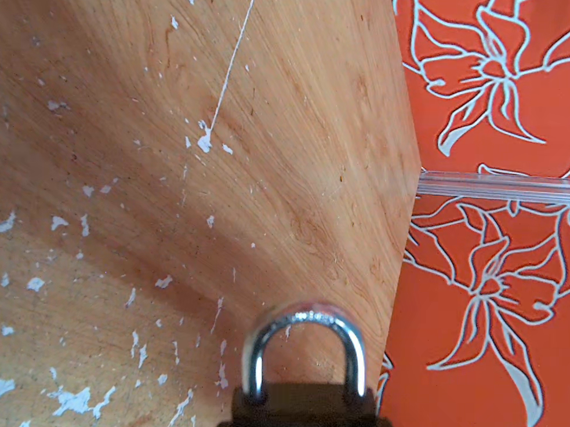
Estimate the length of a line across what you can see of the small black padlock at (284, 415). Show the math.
Physical size ≈ 3.0 cm
Edges: (232, 415), (374, 415)
Apparent size = 374 − 232 = 142 px
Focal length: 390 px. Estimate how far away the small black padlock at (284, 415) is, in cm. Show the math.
Depth = focal length × physical size ÷ apparent size = 390 × 3.0 ÷ 142 = 8.2 cm
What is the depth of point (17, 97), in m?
0.136
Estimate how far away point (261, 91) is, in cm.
26.9
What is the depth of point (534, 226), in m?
0.745
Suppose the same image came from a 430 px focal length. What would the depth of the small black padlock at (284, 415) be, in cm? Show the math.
Depth = focal length × physical size ÷ apparent size = 430 × 3.0 ÷ 142 = 9.1 cm
